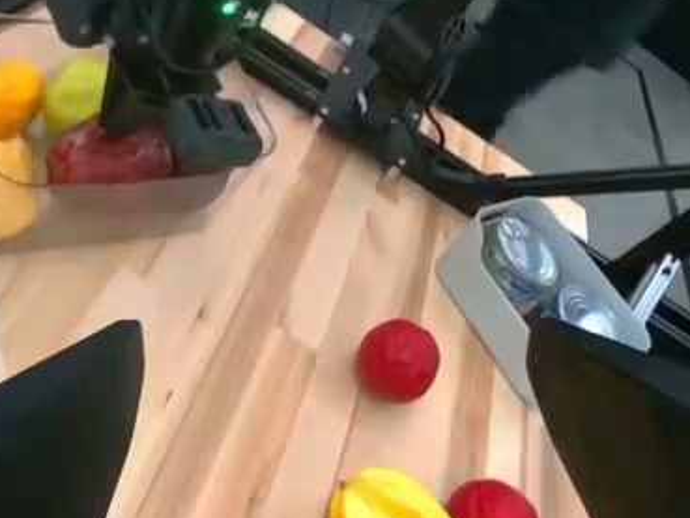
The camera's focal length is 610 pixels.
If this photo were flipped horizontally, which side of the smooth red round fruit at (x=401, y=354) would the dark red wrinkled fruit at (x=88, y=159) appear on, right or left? right
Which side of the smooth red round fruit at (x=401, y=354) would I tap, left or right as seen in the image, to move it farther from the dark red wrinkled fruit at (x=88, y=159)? left
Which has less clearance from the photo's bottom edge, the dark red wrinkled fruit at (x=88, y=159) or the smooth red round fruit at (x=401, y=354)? the smooth red round fruit
